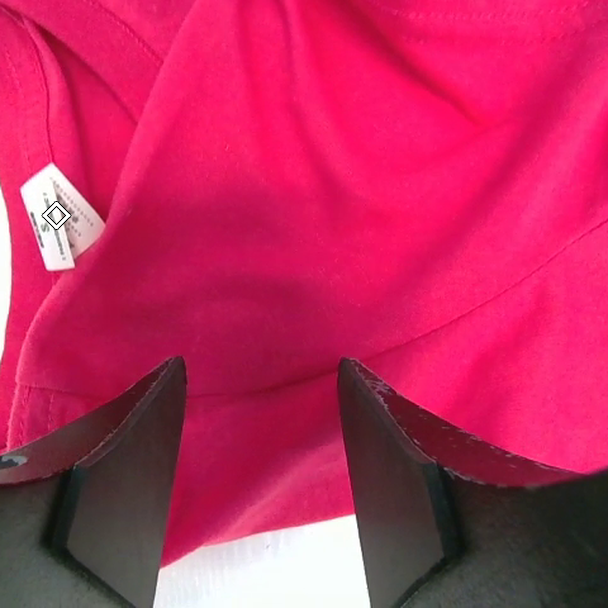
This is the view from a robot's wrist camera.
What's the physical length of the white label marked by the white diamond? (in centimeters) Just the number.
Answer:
2.9
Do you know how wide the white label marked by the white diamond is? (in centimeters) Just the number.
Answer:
2.0
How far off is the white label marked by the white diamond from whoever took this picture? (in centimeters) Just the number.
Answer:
15.4
